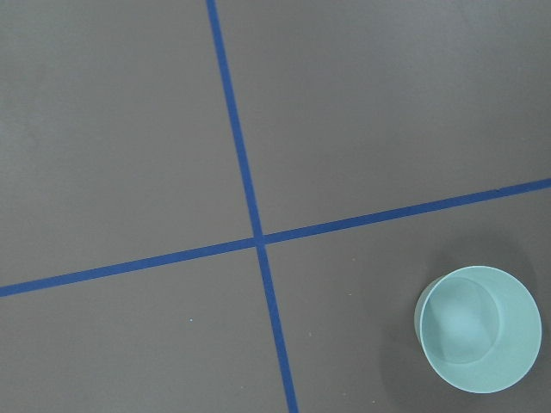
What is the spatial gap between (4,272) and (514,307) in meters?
0.54

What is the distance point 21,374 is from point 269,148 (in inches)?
14.05

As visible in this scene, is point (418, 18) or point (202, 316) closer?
point (202, 316)

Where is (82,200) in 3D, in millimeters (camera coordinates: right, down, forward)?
(-209, -8, 432)

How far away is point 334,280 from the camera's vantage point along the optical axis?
434 millimetres

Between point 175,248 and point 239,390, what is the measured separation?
16.6 centimetres

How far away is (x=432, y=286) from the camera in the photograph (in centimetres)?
40.5

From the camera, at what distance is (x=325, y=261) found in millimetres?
435

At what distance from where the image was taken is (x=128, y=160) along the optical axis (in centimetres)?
43.6

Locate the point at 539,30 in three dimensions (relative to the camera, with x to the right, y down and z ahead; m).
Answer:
(0.305, -0.206, 0.459)

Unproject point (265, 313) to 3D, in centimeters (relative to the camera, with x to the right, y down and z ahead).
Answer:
(-1.1, 11.3, 42.9)

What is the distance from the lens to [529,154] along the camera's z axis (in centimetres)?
44.9

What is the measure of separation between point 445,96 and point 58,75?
16.99 inches

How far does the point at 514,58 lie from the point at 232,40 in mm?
323

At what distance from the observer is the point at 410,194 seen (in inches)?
17.42

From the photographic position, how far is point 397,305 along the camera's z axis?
0.43 metres

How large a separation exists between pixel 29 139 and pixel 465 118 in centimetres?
48.3

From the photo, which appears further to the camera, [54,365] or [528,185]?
[528,185]

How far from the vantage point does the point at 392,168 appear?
444mm

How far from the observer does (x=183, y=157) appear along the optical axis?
43.8 cm
